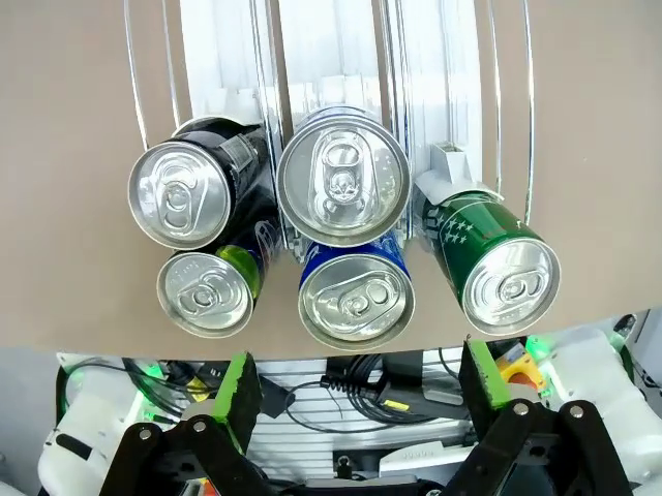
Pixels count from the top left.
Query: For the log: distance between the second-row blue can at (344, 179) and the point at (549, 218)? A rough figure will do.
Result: 244 millimeters
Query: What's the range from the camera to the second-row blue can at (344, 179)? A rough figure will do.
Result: 139 millimeters
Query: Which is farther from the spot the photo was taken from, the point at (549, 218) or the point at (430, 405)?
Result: the point at (430, 405)
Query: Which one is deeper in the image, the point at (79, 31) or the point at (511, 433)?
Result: the point at (79, 31)
